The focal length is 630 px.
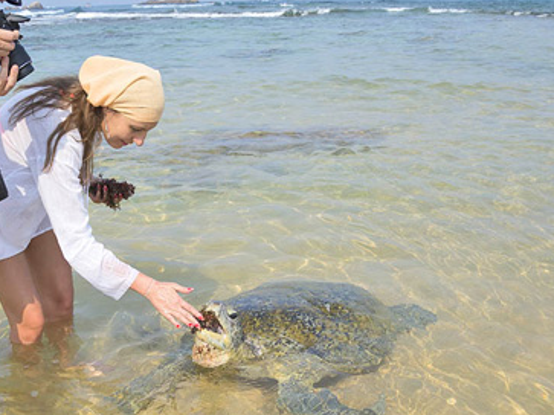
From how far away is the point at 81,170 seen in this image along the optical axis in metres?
2.86

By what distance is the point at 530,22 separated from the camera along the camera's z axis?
32523 mm

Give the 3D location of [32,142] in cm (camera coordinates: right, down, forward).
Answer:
(-119, -32, 299)

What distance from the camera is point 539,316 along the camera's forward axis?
4395 millimetres

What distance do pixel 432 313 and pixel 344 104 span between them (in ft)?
24.4

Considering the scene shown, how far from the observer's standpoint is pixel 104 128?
9.42ft

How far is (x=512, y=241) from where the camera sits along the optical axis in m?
5.56

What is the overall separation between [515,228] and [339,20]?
34.9 m

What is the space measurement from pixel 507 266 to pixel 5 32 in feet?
13.6

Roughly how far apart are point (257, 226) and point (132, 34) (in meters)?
26.4

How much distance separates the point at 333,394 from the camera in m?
3.48

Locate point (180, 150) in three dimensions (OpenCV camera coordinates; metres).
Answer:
(-1.31, -0.77, 8.51)

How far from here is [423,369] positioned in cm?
378

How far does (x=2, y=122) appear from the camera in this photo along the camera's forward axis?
3.06 m

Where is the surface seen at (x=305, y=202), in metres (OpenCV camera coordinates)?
(0.28, -0.05, 6.56)

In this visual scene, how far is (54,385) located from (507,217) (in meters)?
4.35

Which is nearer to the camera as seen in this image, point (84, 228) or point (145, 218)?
point (84, 228)

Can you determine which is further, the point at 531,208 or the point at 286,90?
the point at 286,90

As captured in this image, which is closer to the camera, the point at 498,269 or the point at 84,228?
the point at 84,228

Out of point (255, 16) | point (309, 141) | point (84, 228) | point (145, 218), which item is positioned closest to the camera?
point (84, 228)

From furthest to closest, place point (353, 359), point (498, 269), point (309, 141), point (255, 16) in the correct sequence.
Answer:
point (255, 16), point (309, 141), point (498, 269), point (353, 359)

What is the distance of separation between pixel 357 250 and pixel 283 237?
0.68m

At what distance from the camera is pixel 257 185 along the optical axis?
703 cm
